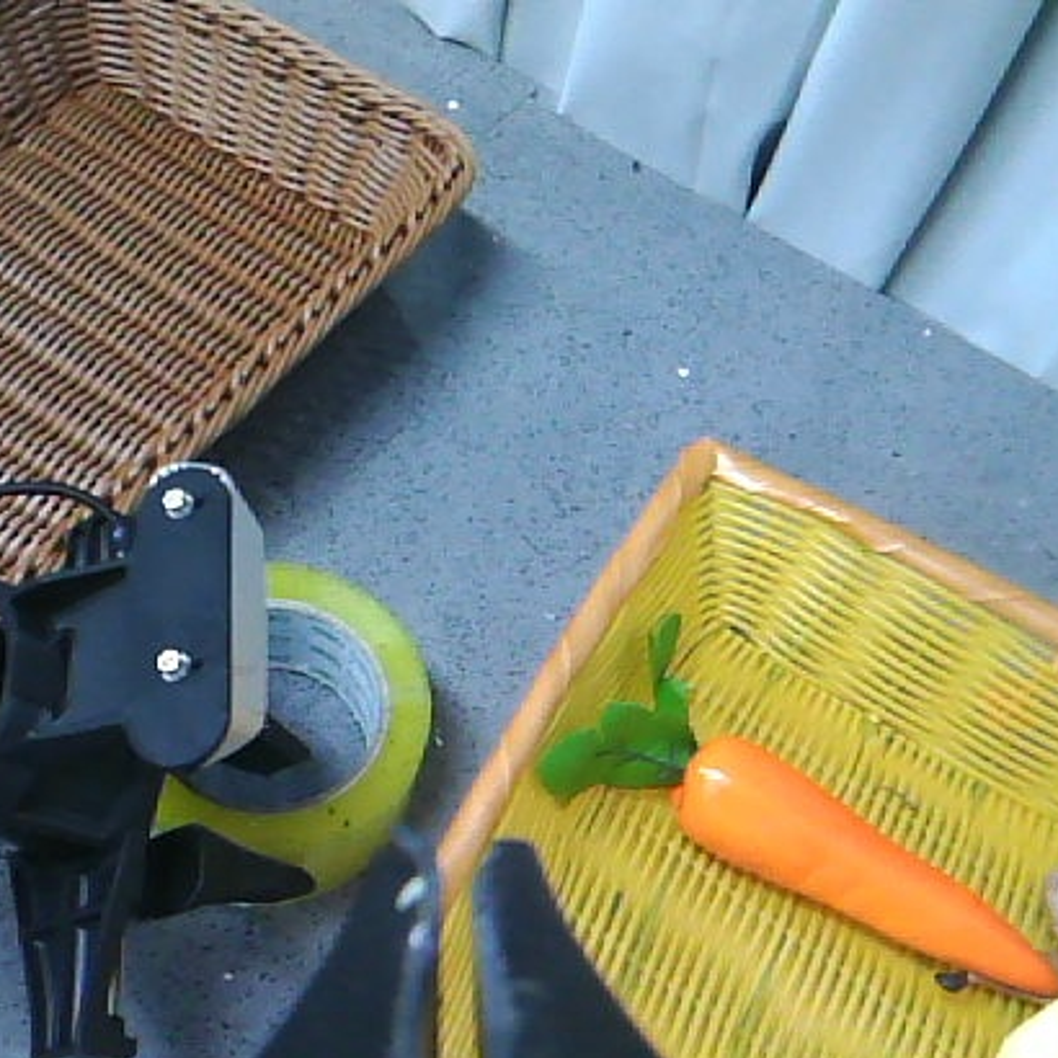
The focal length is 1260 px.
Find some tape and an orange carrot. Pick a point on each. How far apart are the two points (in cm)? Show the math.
Tape: pixel (336, 638), depth ≈ 45.0 cm
Orange carrot: pixel (759, 814), depth ≈ 42.5 cm
Gap across the image ≈ 15.5 cm
Depth gap = 45.0 − 42.5 = 2.5 cm
Distance = √(gap across the image² + depth gap²) = √(15.5² + 2.5²) = 15.7 cm
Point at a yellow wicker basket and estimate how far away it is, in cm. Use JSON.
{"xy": [974, 716], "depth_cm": 47.4}
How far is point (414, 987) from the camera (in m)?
0.086
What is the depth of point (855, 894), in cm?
42.4
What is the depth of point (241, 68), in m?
0.583
